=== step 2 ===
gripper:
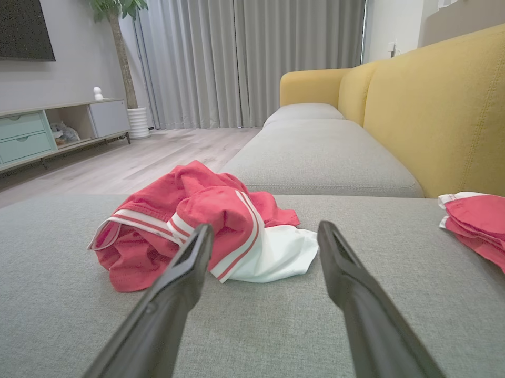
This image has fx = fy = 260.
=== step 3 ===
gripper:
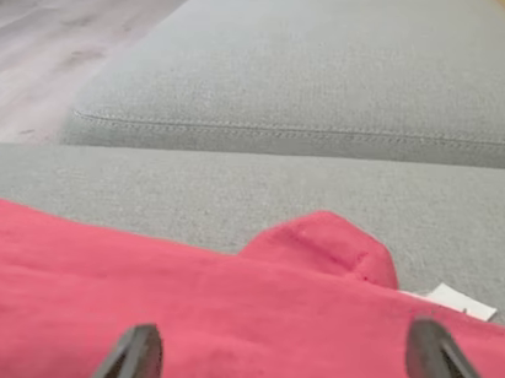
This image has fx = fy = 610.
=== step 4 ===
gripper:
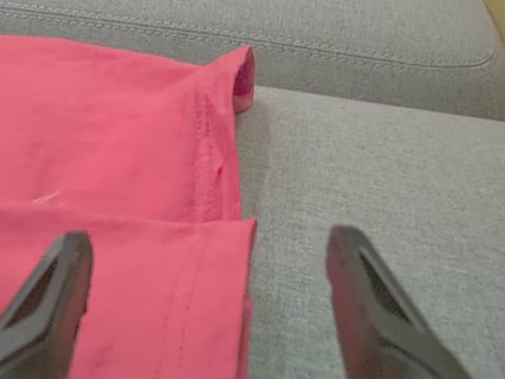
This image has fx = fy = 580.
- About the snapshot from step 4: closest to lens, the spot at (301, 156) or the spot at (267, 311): The spot at (267, 311).
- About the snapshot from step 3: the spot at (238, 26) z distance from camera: 0.75 m.
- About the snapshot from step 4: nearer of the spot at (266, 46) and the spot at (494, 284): The spot at (494, 284).
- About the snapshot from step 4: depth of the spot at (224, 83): 0.22 m.
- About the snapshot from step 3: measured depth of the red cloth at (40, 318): 0.16 m.
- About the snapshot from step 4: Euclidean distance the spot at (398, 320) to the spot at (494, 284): 0.13 m.
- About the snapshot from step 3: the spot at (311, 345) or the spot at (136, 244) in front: The spot at (311, 345).
